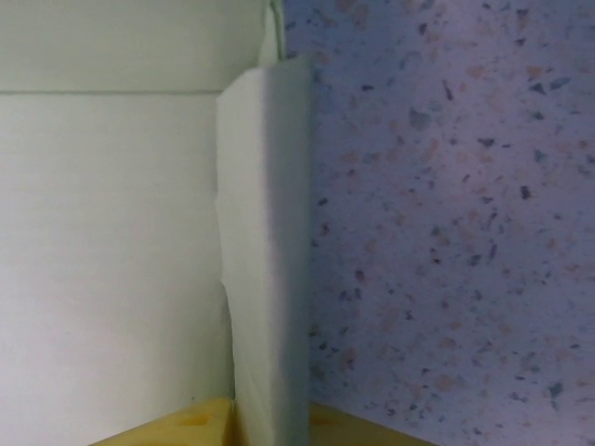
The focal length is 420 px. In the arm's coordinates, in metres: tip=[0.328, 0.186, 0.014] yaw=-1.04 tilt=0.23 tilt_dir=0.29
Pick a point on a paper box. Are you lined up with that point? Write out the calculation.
Paper box: at (107, 163)
Spot straight below the gripper: (257, 418)
Error right in the picture ≈ -0.028 m
Error up in the picture ≈ 0.056 m
Picture right, in the arm's axes = (cos(yaw), sin(yaw)) = (cos(-1.04), sin(-1.04)) = (0.506, -0.862)
Picture up, in the arm's axes = (-sin(yaw), cos(yaw)) = (0.862, 0.506)
Move = error right × picture right + error up × picture up = -0.028 × (0.506, -0.862) + 0.056 × (0.862, 0.506) = (0.034, 0.052) m
Goal = tip + move = (0.328, 0.186) + (0.034, 0.052) = (0.362, 0.238) m
Distance to move = √(0.034² + 0.052²) = 0.062 m
Lined up (within 0.02 m)? 0.062 ≥ 0.02, so no
